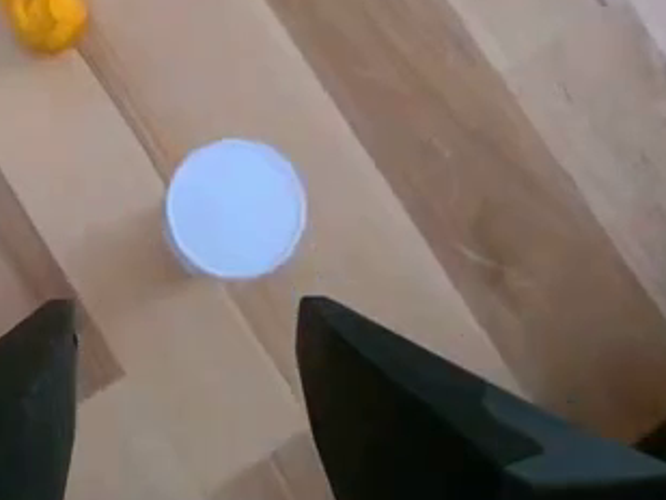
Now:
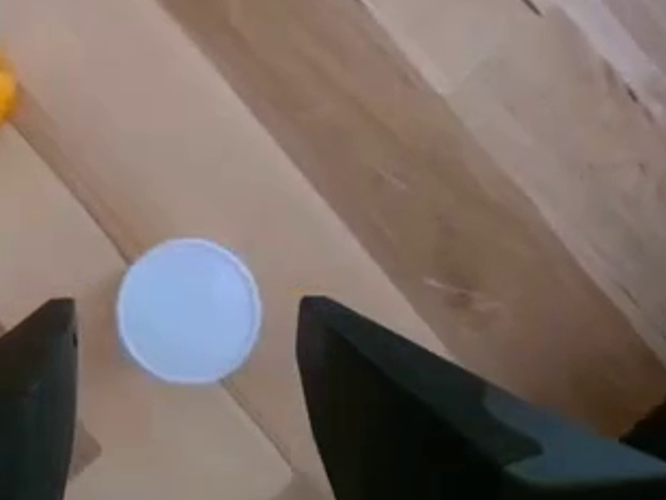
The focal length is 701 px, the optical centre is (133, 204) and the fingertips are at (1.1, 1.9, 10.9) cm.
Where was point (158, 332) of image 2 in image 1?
[206, 222]
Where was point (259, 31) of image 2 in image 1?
out of view
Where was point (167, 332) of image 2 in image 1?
[215, 222]
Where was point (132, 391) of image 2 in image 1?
[158, 310]
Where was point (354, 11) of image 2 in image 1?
out of view
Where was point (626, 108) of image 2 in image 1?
out of view
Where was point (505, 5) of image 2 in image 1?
out of view
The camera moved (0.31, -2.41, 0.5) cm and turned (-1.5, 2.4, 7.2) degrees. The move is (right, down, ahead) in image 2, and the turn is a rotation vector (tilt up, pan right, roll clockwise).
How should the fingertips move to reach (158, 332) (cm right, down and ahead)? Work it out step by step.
Same point in image 1: (206, 222)
Lens distortion: small
Corrected for the turn = (206, 222) rotated by (1.5, -2.4, -7.2) degrees = (177, 196)
Shift in y = 196 - 332 = -136 px
Pixels from centre = 196 - 204 = -8 px
Depth = (focal length * move down - pixels from centre * move ahead) / shift = (701 * (-2.41) - (-8) * 0.5) / (-136) = (-1689.41 - (-4)) / (-136) = -1685.41 / (-136) = 12.4 cm
Right of the camera = (x - centre x) * depth / focal length = (158 - 133) * 12.4 / 701 = 0.4 cm
Down from the camera = (y - centre y) * depth / focal length = (332 - 204) * 12.4 / 701 = 2.3 cm
Offset = (right, down, depth) - fingertips = (0.4, 2.3, 12.4) - (1.1, 1.9, 10.9) = (-0.7, 0.4, 1.5) cm
Would closing now pinch that exact spot? maybe
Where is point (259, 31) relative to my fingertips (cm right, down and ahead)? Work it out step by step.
Same point in image 1: out of view, so can't triangulate
Depth ~ 19.3 cm
Right of the camera = (x - centre x) * depth / focal length = (259 - 133) * 19.3 / 701 = 3.5 cm
Down from the camera = (y - centre y) * depth / focal length = (31 - 204) * 19.3 / 701 = -4.8 cm
Offset = (right, down, depth) - fingertips = (3.5, -4.8, 19.3) - (1.1, 1.9, 10.9) = (2.4, -6.7, 8.4) cm
Would closing now pinch that exact spot? no
